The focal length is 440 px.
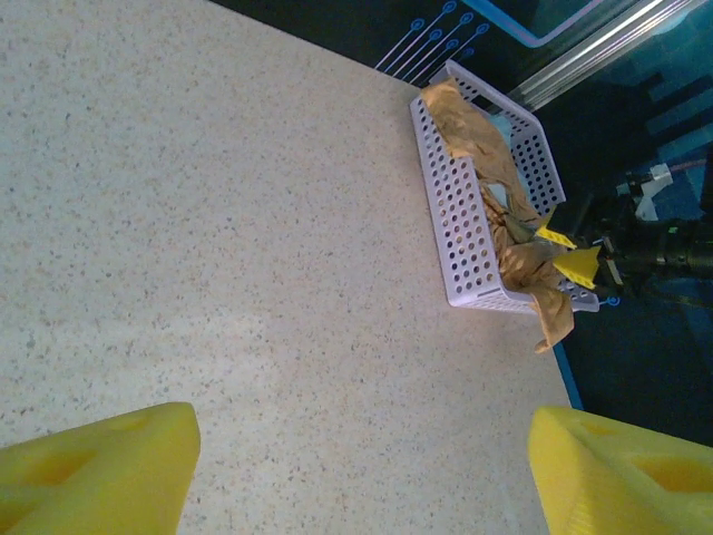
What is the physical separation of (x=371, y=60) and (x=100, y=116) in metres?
0.377

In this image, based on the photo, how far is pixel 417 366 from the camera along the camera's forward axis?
0.464m

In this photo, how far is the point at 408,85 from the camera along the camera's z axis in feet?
2.148

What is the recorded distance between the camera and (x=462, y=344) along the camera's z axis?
0.525m

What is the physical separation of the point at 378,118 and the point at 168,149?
0.298 m

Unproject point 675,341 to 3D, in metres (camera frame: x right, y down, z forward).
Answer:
(0.436, 0.102, 0.586)

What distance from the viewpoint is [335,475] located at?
36.0cm

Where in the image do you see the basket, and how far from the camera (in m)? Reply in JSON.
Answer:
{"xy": [462, 240], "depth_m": 0.522}

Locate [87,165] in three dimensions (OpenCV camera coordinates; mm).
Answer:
(-199, -75, 317)

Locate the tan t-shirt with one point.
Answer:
[474, 128]

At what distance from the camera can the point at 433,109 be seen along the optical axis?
0.563 m

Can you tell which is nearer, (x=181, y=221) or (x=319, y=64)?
(x=181, y=221)

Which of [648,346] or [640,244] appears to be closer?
[640,244]

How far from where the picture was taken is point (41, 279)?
0.276m

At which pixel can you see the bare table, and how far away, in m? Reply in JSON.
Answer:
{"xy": [223, 223], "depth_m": 0.374}

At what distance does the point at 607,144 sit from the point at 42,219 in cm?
71.3

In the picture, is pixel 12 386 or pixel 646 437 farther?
pixel 12 386

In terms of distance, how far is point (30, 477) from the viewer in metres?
0.067

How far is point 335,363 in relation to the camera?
0.399 metres

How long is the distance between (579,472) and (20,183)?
350 mm

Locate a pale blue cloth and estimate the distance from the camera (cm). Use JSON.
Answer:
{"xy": [499, 194], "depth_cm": 59.5}
